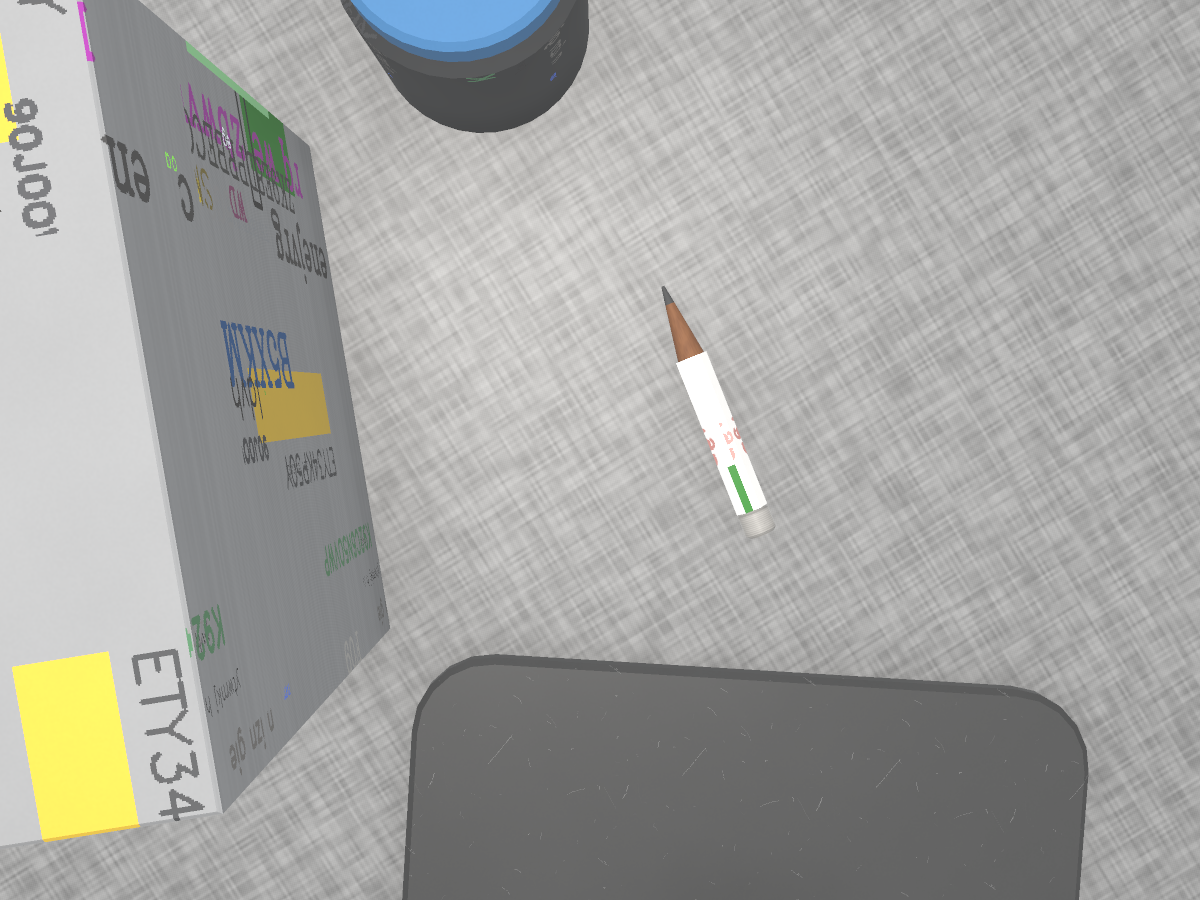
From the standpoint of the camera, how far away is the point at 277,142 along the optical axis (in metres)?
0.419

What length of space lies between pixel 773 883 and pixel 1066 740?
10.5cm

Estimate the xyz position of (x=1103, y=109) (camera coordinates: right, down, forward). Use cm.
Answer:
(16.3, -11.0, 47.1)

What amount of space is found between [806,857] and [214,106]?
0.964ft

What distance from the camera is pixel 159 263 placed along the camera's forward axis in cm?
28.2

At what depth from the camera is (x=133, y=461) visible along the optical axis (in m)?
0.263

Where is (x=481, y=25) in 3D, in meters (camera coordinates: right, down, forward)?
(-0.030, -0.107, 0.365)

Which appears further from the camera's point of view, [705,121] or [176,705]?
[705,121]

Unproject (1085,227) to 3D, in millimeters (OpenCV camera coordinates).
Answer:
(158, -72, 473)

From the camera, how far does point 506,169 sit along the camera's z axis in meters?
0.472

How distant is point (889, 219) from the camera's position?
47.3cm

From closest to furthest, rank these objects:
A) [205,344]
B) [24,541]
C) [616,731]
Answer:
[24,541] < [205,344] < [616,731]

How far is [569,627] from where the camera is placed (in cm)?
47.8

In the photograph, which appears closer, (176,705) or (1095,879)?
(176,705)

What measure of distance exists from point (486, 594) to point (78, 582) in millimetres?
223

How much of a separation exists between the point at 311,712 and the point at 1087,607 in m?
0.264

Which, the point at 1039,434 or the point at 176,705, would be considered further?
the point at 1039,434

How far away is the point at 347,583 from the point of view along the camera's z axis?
417 mm

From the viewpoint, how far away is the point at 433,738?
46.9 cm

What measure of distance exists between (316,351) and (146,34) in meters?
0.140

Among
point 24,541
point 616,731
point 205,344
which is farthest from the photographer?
point 616,731

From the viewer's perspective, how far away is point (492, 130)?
0.462 metres

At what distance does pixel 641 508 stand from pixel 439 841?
12.6 centimetres
